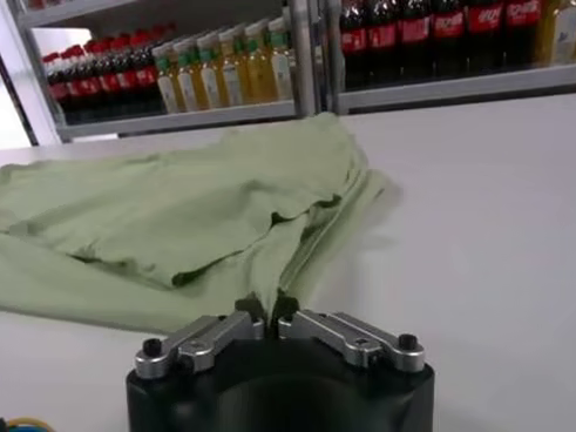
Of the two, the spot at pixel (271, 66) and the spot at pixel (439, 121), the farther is the spot at pixel (271, 66).
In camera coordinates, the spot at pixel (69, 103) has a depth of 1258 mm.
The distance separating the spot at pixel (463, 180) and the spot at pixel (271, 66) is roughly 801 mm.
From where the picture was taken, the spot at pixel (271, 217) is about 328 mm away.
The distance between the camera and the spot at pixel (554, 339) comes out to 201 mm.
